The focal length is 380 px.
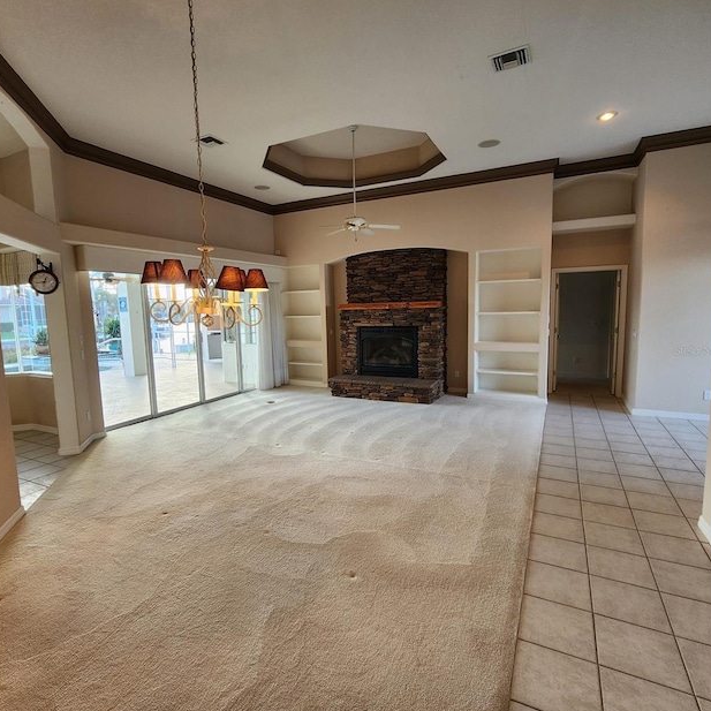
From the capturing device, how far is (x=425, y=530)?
107 inches

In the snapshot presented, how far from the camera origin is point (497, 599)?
209cm

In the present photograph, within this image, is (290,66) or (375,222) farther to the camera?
(375,222)

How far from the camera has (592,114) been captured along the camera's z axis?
415 cm

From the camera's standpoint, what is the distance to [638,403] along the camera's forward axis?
528 centimetres

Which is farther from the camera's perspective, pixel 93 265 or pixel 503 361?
pixel 503 361

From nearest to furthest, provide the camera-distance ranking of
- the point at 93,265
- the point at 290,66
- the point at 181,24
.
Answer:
the point at 181,24, the point at 290,66, the point at 93,265

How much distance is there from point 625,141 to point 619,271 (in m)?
2.03

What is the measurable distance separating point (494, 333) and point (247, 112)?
483cm

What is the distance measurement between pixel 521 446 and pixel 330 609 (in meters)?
2.96

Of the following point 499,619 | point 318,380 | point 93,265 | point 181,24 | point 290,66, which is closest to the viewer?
point 499,619

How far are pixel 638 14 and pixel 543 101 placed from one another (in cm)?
114

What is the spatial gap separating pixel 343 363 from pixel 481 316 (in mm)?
2608

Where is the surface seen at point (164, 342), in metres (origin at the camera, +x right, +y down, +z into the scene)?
(-3.11, -0.21, 6.23)

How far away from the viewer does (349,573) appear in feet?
7.56

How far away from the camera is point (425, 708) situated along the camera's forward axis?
153 cm

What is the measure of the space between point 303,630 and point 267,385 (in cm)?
580

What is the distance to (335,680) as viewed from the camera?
1658mm

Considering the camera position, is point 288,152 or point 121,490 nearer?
point 121,490

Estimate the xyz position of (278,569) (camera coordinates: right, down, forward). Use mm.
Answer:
(-469, 1305, 2351)

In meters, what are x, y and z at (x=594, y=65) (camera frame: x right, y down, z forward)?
(2.05, -2.49, 3.24)

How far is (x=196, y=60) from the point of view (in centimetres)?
304

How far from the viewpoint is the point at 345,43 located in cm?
291
